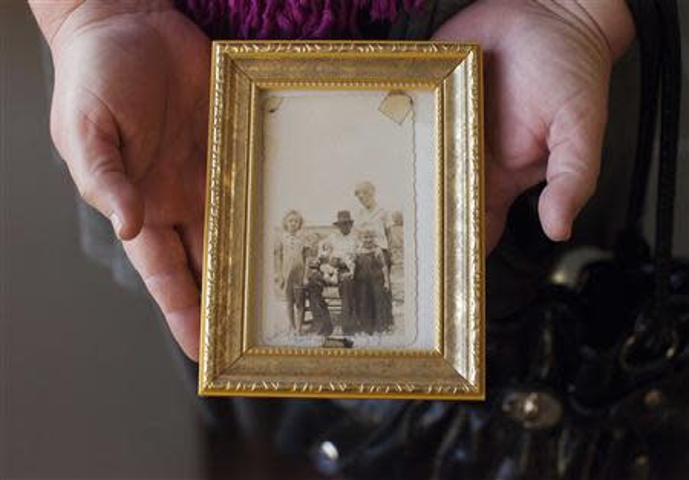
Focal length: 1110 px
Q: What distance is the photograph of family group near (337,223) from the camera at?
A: 50.9 centimeters.
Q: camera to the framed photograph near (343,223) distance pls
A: 50.9 centimeters.
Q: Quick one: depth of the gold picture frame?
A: 50.4 centimeters.
